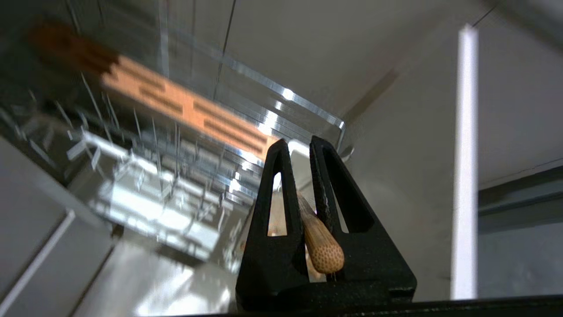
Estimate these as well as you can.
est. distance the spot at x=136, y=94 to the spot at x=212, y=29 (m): 0.22
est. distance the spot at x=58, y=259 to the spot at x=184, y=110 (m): 0.31
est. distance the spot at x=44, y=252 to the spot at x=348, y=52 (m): 0.54
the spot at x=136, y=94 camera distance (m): 0.38
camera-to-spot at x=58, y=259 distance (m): 0.44
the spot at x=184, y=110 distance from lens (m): 0.39
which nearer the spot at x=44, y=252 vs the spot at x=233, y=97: spot at x=44, y=252
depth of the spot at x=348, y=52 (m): 0.47
